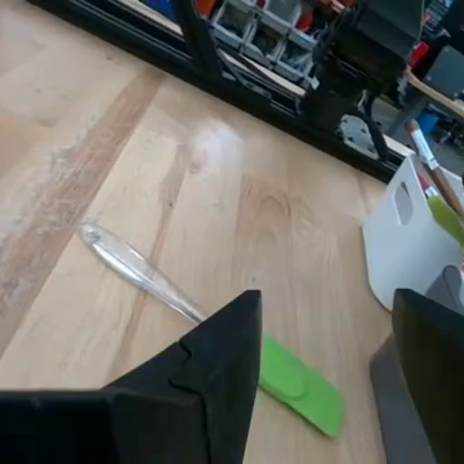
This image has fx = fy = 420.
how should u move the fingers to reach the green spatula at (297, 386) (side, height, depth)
0.4 cm left / 10.0 cm down / 8.6 cm forward

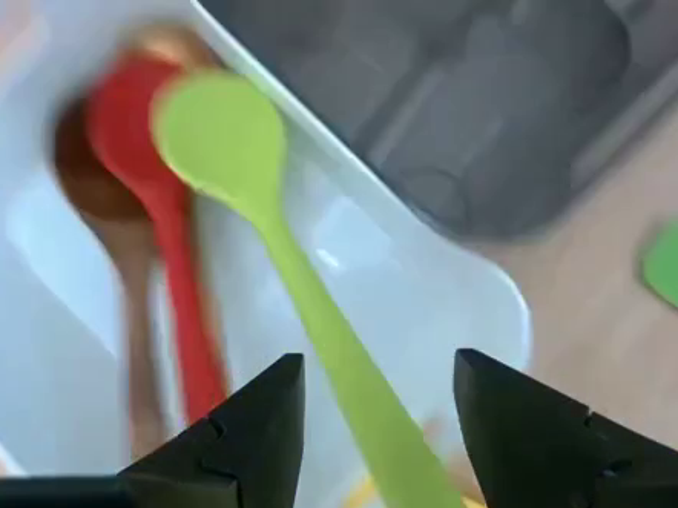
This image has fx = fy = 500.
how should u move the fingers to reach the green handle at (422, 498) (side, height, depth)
1.2 cm right / 3.4 cm down / 0.3 cm back

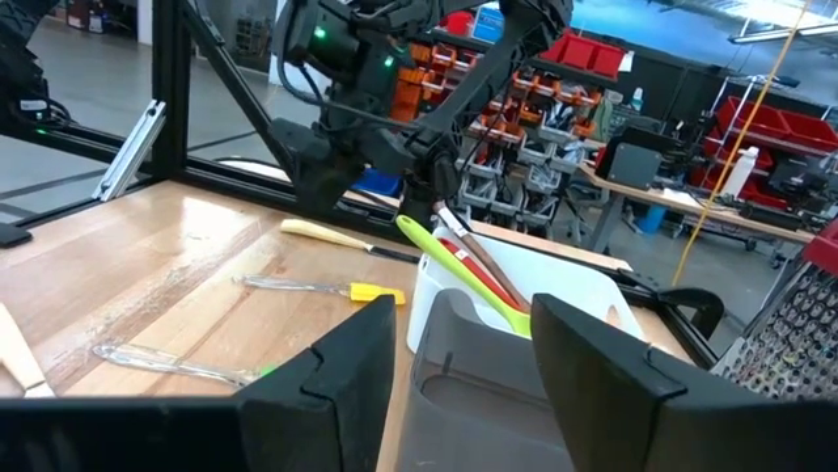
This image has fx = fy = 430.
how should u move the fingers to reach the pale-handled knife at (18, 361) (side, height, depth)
27.4 cm left / 11.6 cm down / 13.4 cm forward

